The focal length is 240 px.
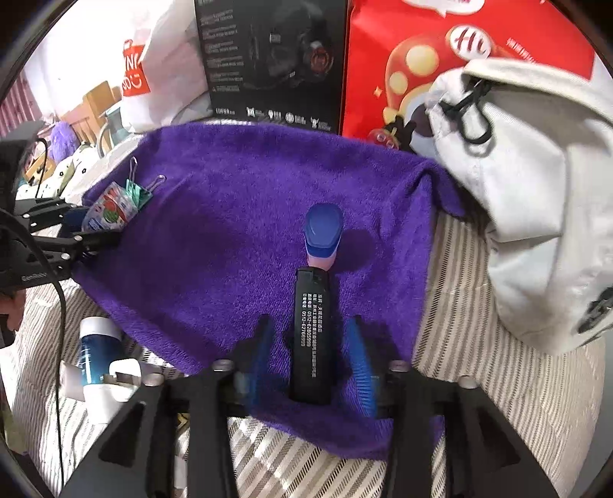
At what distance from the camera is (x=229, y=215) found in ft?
0.603

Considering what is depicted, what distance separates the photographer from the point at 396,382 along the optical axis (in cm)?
6.6

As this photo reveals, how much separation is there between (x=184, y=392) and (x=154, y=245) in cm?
15.3

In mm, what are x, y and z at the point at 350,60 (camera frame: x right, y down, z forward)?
(37, -190, 160)

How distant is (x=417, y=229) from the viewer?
0.142 metres

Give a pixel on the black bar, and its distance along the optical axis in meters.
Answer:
(311, 337), 0.122 meters

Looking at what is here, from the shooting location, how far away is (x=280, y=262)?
0.525 feet

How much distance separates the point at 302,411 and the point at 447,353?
101 mm

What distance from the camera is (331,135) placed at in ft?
0.625

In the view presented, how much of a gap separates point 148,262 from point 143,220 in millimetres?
55

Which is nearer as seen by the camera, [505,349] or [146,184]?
[505,349]

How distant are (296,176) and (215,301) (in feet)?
0.427

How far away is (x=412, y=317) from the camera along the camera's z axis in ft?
0.355

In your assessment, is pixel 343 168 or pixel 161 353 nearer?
pixel 161 353

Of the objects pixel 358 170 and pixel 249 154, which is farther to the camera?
pixel 249 154

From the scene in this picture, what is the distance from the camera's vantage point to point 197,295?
14.8 centimetres

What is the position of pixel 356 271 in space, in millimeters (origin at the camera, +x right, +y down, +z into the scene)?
(30, 7, 154)

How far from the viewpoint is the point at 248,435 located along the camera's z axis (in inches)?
4.14
